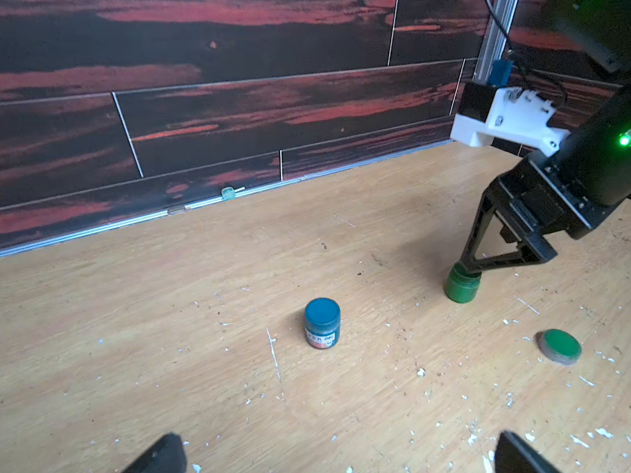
1. Along the tool's pointing axis, how far past the tip is the small blue paint jar?
It's 183 millimetres.
2. How far left or right of the fingertips is the small blue paint jar?
About 9 millimetres left.
